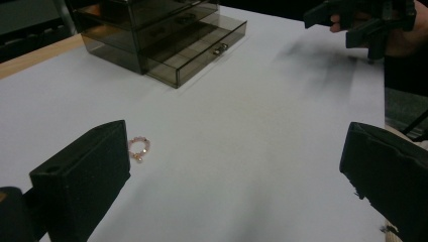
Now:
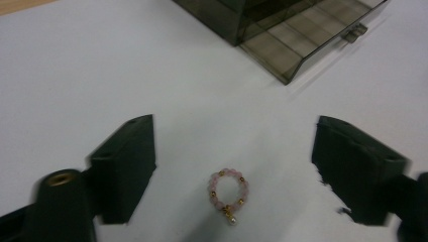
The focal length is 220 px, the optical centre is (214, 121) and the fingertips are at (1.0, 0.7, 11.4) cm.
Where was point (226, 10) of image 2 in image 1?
[129, 54]
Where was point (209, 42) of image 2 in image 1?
[125, 76]
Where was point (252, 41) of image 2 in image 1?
[155, 69]
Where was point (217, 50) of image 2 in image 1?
[131, 79]
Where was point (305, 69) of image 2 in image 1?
[189, 76]
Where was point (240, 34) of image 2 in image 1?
[144, 67]
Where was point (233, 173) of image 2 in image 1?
[140, 139]
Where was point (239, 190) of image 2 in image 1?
[144, 145]
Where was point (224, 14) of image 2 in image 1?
[129, 57]
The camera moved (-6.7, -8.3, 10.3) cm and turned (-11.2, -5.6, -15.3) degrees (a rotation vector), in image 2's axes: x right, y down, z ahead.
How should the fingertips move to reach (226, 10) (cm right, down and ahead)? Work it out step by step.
In image 1: (129, 54)
Lens distortion: small
With the camera's turn undone = (129, 54) rotated by (11.2, 5.6, 15.3) degrees = (174, -13)
Shift in x = 174 - 226 = -52 px
Pixels from centre = 174 - 214 = -40 px
Depth = (focal length * move right - pixels from centre * move ahead) / shift = (220 * (-6.7) - (-40) * 10.3) / (-52) = (-1474 - (-412)) / (-52) = -1062 / (-52) = 20.4 cm
Right of the camera = (x - centre x) * depth / focal length = (226 - 214) * 20.4 / 220 = 1.1 cm
Down from the camera = (y - centre y) * depth / focal length = (10 - 121) * 20.4 / 220 = -10.3 cm
Offset = (right, down, depth) - fingertips = (1.1, -10.3, 20.4) - (1.0, 0.7, 11.4) = (0.1, -11.0, 9.0) cm
Between the fingers? no
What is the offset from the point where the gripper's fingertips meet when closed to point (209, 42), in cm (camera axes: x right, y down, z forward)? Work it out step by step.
In image 1: (125, 76)
Lens distortion: small
With the camera's turn undone = (125, 76) rotated by (11.2, 5.6, 15.3) degrees = (165, 11)
Shift in x = 165 - 209 = -44 px
Pixels from centre = 165 - 214 = -49 px
Depth = (focal length * move right - pixels from centre * move ahead) / shift = (220 * (-6.7) - (-49) * 10.3) / (-44) = (-1474 - (-504.7)) / (-44) = -969.3 / (-44) = 22.0 cm
Right of the camera = (x - centre x) * depth / focal length = (209 - 214) * 22.0 / 220 = -0.5 cm
Down from the camera = (y - centre y) * depth / focal length = (42 - 121) * 22.0 / 220 = -7.9 cm
Offset = (right, down, depth) - fingertips = (-0.5, -7.9, 22.0) - (1.0, 0.7, 11.4) = (-1.5, -8.6, 10.6) cm
Between the fingers? no
